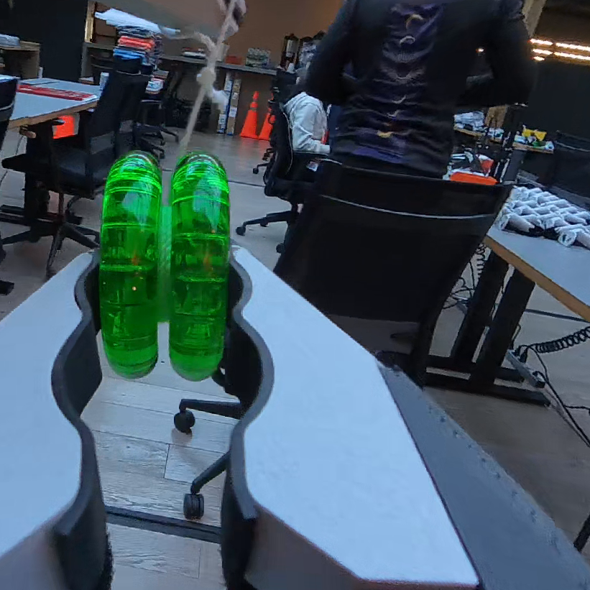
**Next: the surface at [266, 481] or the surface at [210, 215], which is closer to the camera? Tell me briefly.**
the surface at [266, 481]

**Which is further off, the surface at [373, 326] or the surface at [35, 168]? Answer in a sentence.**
The more distant is the surface at [35, 168].

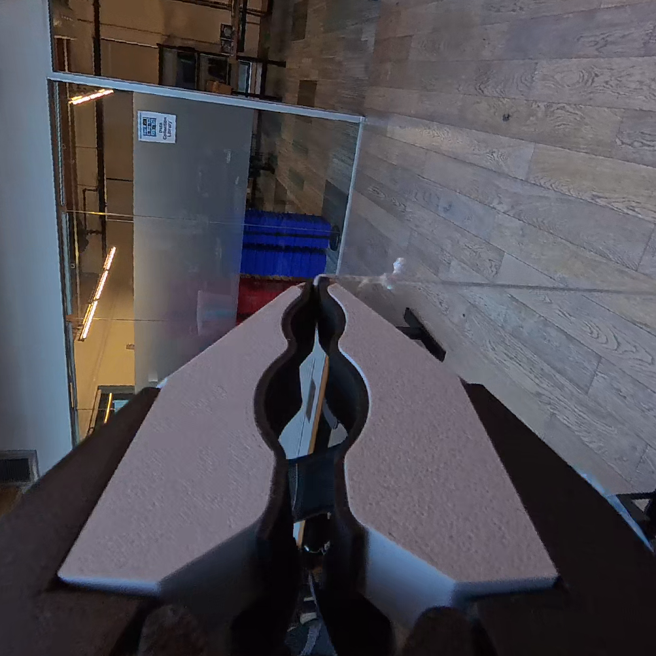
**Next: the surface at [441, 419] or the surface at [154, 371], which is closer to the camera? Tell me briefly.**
the surface at [441, 419]

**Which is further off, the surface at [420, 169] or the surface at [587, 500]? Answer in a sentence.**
The more distant is the surface at [420, 169].

